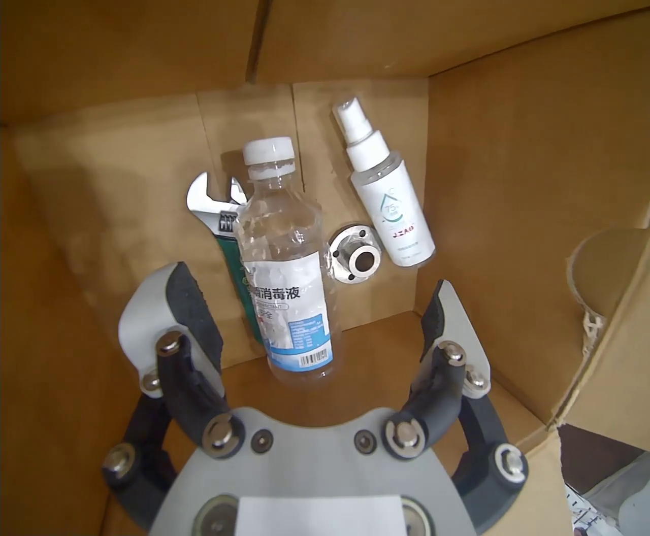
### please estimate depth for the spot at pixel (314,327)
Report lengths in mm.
158

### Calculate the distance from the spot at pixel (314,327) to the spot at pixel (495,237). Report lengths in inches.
5.6

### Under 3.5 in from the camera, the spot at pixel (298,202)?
no

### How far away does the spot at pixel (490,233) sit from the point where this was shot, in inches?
6.7

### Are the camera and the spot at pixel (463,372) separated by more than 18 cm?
no

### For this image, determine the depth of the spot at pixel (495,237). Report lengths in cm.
16.7

